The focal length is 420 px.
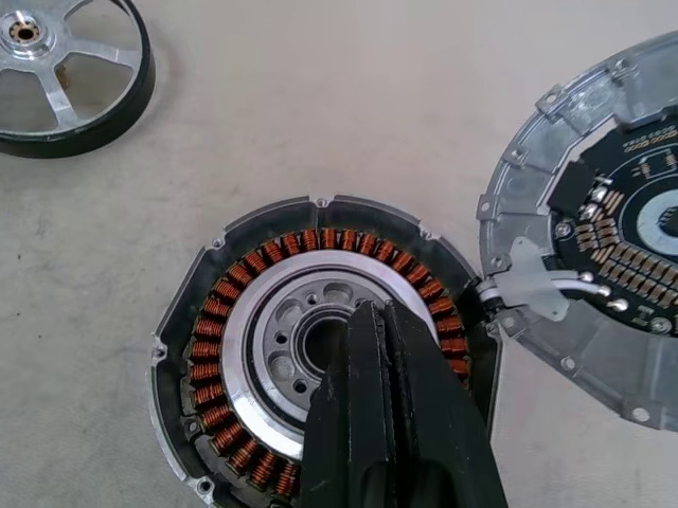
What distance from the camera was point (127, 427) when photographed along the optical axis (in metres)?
0.117

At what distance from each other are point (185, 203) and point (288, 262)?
61mm

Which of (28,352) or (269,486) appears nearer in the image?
(269,486)

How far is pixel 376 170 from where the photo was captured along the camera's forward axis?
0.172 m

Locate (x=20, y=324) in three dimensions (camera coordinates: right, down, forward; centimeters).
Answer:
(-9.8, 2.3, 13.0)

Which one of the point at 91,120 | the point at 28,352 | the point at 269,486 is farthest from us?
the point at 91,120

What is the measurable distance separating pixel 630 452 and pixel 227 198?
158 millimetres

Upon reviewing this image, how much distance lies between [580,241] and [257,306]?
0.085 meters

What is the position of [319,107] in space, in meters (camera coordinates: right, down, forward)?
(-0.006, -0.065, 0.187)

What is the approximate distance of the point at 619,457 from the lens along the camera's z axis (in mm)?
125

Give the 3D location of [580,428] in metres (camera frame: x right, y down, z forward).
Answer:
(0.077, 0.055, 0.129)

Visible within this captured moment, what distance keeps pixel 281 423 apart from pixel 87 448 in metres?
0.058

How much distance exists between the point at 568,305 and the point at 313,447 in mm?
74

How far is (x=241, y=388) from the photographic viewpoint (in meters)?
0.101

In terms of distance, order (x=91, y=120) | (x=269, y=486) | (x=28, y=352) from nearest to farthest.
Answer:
(x=269, y=486) < (x=28, y=352) < (x=91, y=120)

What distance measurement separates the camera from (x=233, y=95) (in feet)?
0.606

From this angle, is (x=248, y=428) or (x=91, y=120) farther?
(x=91, y=120)

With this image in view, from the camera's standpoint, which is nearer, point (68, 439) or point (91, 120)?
point (68, 439)

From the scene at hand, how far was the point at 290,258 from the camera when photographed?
0.118 m

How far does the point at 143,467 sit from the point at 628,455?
0.464ft

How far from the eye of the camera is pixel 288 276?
4.56 inches

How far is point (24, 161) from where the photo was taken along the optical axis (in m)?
0.159

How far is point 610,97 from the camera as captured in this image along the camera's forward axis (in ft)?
0.350
